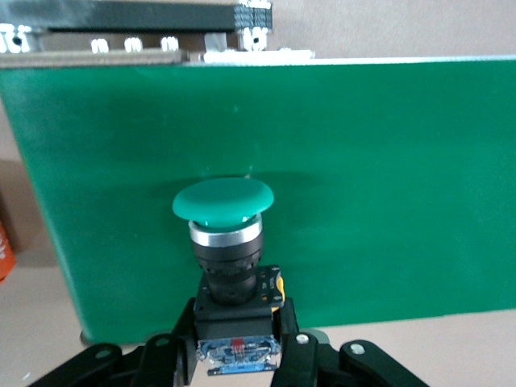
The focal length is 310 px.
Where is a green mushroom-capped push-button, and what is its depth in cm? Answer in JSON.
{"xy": [224, 201], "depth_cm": 12.3}
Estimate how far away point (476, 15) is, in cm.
19.3
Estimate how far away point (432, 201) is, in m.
0.164
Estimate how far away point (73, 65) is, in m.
0.128
